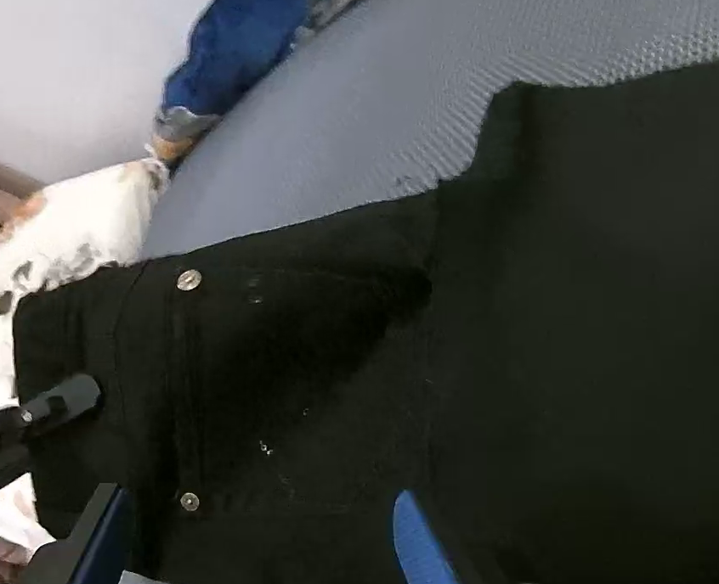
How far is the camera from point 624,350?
5.94 inches

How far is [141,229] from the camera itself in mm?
721

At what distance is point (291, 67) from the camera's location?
55.8cm

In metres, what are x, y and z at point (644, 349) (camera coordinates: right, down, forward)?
(0.090, 0.015, 0.146)

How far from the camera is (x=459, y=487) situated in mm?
172

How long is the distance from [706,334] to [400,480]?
0.406 ft

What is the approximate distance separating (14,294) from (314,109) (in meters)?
0.575

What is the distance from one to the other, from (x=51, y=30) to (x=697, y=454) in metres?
0.879

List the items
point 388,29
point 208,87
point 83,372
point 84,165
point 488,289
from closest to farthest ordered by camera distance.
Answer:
point 488,289 < point 83,372 < point 388,29 < point 208,87 < point 84,165

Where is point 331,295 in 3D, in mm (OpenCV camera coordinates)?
(-12, 2, 221)

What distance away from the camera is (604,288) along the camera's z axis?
0.541 feet

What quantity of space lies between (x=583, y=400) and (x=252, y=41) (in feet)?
1.793

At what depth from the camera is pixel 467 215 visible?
0.729 ft

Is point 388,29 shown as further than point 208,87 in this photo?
No

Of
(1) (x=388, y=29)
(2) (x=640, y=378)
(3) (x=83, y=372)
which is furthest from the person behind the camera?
(1) (x=388, y=29)

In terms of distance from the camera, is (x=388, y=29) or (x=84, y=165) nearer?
(x=388, y=29)

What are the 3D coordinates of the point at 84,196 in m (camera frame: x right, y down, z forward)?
(-0.436, -0.167, 0.755)

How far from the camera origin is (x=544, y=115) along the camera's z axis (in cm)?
21.3

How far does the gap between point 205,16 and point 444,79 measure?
389 millimetres

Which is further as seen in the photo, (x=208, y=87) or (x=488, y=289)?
(x=208, y=87)

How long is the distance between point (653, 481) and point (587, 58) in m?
0.205

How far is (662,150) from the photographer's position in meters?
0.167

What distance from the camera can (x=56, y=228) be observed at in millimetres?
740
